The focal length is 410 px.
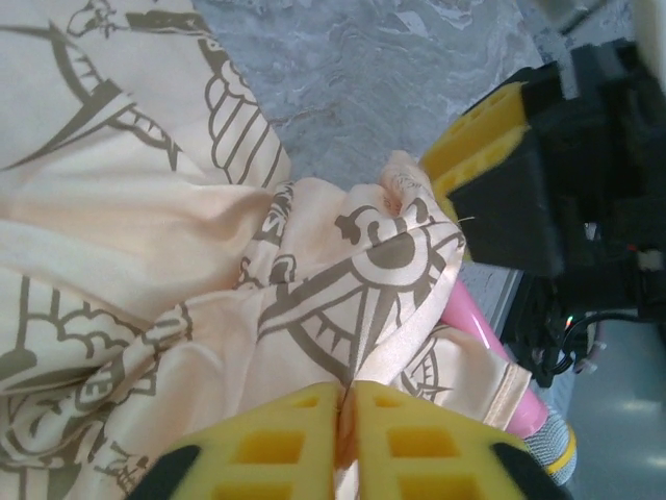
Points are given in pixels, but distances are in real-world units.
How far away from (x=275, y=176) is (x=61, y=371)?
113 mm

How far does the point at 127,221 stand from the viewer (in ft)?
0.407

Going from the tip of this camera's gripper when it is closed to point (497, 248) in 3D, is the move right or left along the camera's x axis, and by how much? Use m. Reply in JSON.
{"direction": "right", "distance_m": 0.065}

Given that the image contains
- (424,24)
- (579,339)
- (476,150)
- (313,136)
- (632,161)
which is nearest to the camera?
(632,161)

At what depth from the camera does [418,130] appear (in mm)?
284

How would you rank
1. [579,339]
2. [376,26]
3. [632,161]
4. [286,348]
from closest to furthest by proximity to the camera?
[286,348] < [632,161] < [376,26] < [579,339]

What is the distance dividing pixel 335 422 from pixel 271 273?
0.064m

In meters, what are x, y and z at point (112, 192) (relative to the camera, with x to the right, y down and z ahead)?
(-0.066, -0.017, 0.120)

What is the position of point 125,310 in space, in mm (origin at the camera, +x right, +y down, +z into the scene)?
(-63, 18, 120)

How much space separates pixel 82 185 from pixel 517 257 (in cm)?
15.7

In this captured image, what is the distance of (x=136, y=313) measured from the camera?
0.123 m

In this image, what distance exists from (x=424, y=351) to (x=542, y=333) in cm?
17.6

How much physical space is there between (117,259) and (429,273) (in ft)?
0.300

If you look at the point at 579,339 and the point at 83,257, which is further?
the point at 579,339

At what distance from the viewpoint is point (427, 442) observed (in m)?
0.071

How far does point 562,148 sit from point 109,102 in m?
0.155

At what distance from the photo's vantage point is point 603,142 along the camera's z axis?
0.434ft

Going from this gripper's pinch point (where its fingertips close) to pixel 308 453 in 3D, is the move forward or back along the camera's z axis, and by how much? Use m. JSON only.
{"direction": "back", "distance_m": 0.031}

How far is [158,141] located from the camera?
144 millimetres

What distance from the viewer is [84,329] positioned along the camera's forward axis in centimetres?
11.1

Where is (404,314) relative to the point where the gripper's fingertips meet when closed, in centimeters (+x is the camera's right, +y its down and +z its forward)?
(1.6, -1.8, 1.7)

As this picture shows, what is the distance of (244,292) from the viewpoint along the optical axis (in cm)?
12.7

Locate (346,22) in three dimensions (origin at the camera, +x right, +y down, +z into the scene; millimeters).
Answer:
(5, -142, 252)

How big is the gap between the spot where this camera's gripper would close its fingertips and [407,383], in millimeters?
124

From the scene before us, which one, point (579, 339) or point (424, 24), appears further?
point (579, 339)

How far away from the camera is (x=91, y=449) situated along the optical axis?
116mm
